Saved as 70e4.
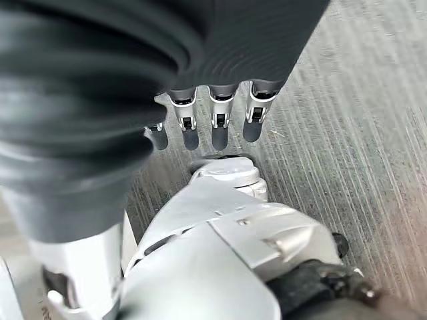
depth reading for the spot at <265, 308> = 11.7 centimetres
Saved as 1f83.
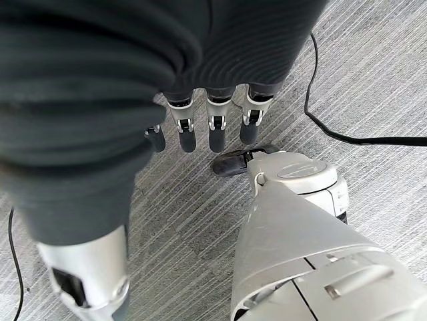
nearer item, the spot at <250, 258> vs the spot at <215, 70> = the spot at <215, 70>
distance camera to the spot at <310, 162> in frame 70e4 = 58.7 centimetres
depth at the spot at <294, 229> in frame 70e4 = 13.4 centimetres
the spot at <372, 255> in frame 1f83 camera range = 12.9 centimetres
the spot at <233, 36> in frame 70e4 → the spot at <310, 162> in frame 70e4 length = 59.4 centimetres
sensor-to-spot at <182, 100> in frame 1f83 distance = 13.6 centimetres
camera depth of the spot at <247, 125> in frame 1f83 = 18.5 centimetres
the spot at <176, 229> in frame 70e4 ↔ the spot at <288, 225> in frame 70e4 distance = 7.8 centimetres
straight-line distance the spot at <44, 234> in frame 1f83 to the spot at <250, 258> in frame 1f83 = 14.6 centimetres
